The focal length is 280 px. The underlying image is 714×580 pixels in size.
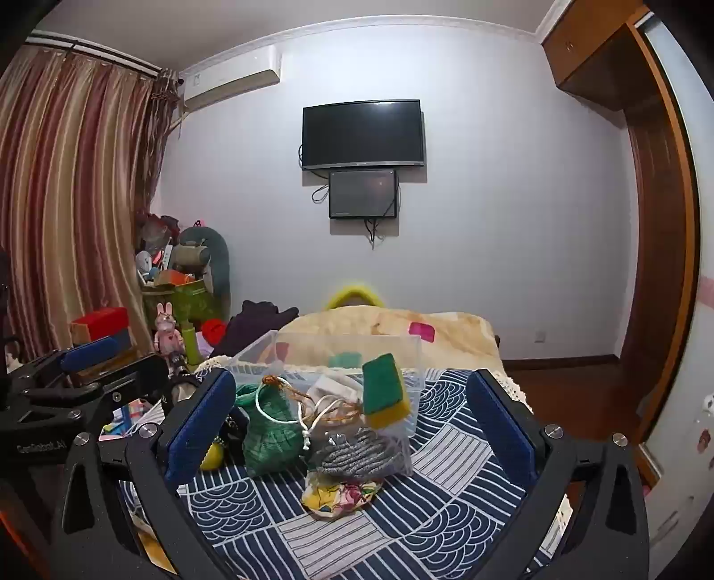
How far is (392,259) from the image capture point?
1.650m

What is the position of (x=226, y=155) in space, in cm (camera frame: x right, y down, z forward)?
(-89.4, -102.7, 168.2)

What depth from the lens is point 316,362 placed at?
467mm

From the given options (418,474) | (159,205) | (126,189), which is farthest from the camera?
(159,205)

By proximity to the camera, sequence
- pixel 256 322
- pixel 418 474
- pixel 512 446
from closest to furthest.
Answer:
pixel 512 446, pixel 418 474, pixel 256 322

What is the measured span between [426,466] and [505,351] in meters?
1.721

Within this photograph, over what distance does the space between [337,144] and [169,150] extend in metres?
1.527

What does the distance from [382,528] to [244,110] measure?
2245mm

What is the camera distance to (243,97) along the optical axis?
5.107 ft

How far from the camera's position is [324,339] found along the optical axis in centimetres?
45.6

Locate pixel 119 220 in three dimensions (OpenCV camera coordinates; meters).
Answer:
(-1.578, -0.523, 1.362)

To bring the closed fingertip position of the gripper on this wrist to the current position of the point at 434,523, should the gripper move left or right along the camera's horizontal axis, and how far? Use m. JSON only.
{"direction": "right", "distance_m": 0.074}

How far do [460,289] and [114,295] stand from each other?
2.268 metres

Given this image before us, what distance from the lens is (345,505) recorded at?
0.185 meters

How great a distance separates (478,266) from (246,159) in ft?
5.558

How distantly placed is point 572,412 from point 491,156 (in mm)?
1603

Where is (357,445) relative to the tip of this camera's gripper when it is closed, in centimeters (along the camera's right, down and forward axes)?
(0.7, 10.1, 9.9)

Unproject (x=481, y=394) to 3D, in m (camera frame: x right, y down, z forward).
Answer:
(0.054, 0.040, 0.098)

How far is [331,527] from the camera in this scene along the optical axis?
6.88 inches

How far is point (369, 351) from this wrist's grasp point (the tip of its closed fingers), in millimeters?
324

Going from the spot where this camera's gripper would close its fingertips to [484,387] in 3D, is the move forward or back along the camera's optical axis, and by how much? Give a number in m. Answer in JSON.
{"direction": "back", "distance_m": 0.033}

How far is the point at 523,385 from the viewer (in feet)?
4.783

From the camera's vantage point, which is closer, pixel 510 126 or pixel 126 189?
pixel 510 126

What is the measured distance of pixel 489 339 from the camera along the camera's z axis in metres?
0.834

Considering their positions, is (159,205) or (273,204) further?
(159,205)

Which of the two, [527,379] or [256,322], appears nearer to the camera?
[256,322]

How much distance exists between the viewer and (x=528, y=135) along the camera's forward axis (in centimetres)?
127.5
